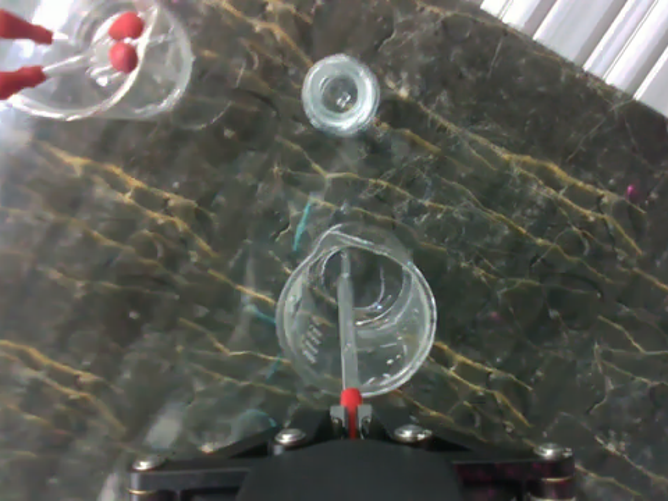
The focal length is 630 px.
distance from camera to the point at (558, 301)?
Around 0.438 m.
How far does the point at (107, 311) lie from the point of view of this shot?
0.456 m.
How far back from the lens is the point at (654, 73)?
Around 0.408 m.
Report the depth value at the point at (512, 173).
Depth: 0.423 m.
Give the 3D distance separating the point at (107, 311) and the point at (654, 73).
That's roughly 0.408 m.
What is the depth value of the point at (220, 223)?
0.440 m, roughly.
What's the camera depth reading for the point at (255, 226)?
It's roughly 0.440 m from the lens.
